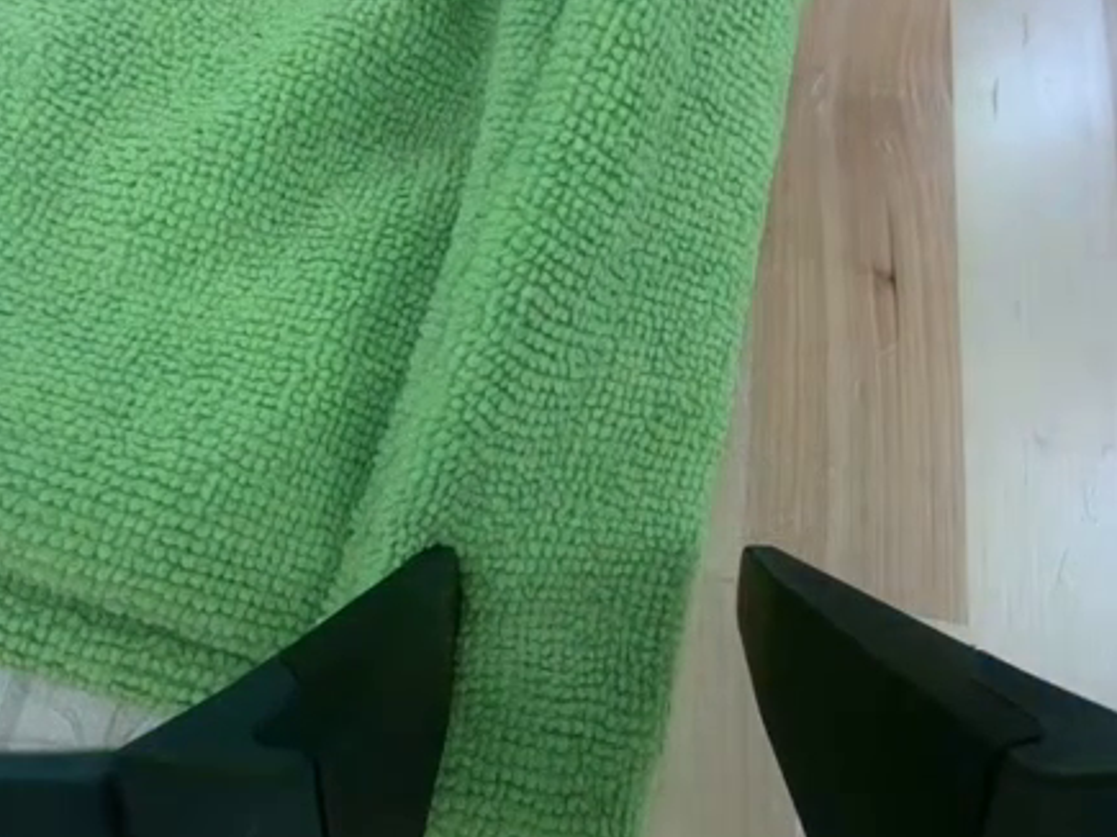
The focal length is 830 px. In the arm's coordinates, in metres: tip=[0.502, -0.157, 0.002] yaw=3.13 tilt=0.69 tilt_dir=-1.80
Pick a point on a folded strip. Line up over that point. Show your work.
Folded strip: pixel (558, 435)
Where the gripper would land: (586, 589)
Gap right in the image ≈ -0.005 m
Gap up in the image ≈ 0.020 m
Image right, in the arm's axes = (cos(yaw), sin(yaw)) = (cos(3.13), sin(3.13)) = (-1.000, 0.012)
Image up, in the arm's axes = (-sin(yaw), cos(yaw)) = (-0.012, -1.000)
Move = gap right · image right + gap up · image up = -0.005 · (-1.000, 0.012) + 0.020 · (-0.012, -1.000) = (0.005, -0.020) m
New position = tip + move = (0.502, -0.157) + (0.005, -0.020) = (0.507, -0.177) m
Length of the move = √(0.005² + (-0.020)²) = 0.021 m
Lined up already (within 0.02 m)? 0.021 ≥ 0.02, so no
